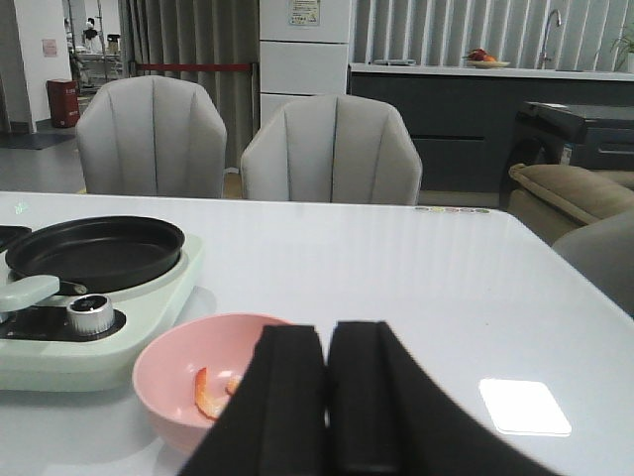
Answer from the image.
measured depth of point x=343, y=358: 99 millimeters
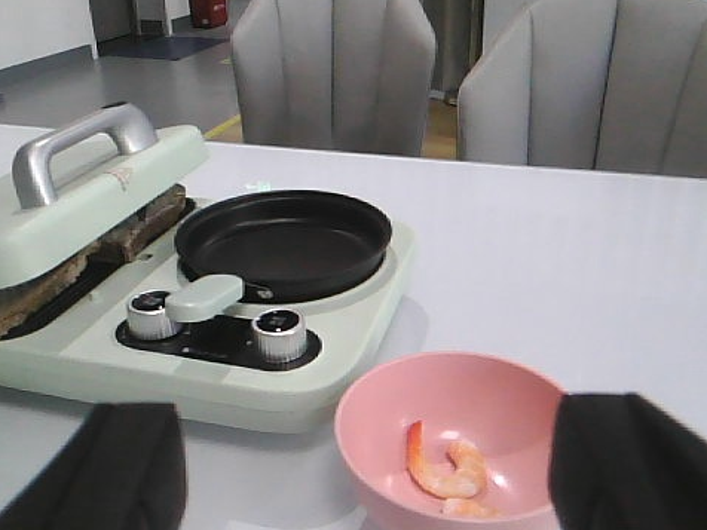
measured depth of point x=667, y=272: 654 millimeters
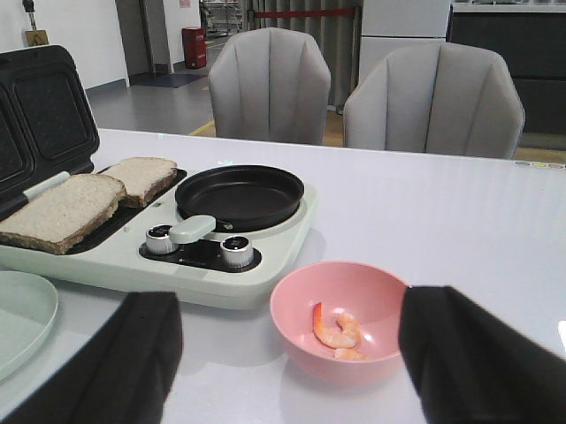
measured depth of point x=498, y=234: 599 millimeters
